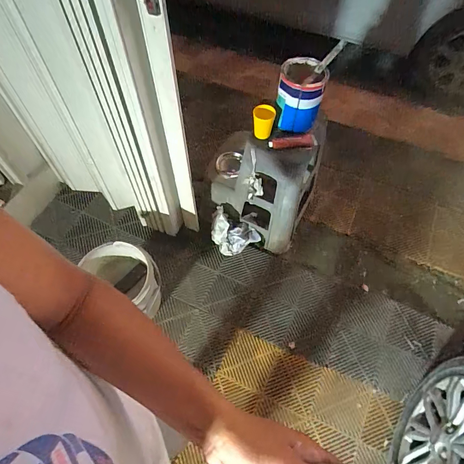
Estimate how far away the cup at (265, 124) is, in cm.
122.8
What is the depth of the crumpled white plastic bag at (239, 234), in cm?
160.9
